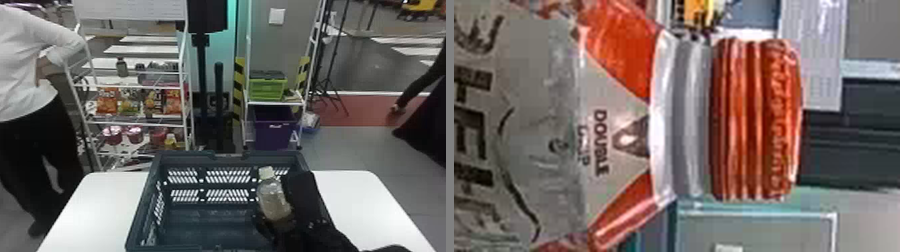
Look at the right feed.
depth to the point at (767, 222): 2.33 m
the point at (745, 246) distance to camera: 2.34 m
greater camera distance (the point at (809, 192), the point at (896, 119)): the point at (809, 192)
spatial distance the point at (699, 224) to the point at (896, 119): 1.07 m
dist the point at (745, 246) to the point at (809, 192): 0.36 m
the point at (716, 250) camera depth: 2.35 m
